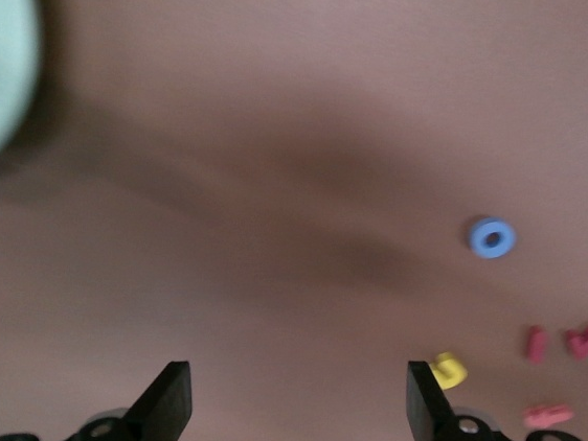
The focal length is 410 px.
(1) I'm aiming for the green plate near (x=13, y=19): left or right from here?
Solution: Looks like left.
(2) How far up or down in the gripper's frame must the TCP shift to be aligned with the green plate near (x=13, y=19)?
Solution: Move 154 millimetres up.
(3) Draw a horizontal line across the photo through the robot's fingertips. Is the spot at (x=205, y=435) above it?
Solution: No.
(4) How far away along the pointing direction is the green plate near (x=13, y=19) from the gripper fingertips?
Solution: About 38 millimetres along the axis.
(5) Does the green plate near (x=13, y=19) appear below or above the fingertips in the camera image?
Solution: In the camera image, the green plate near (x=13, y=19) is above the fingertips.
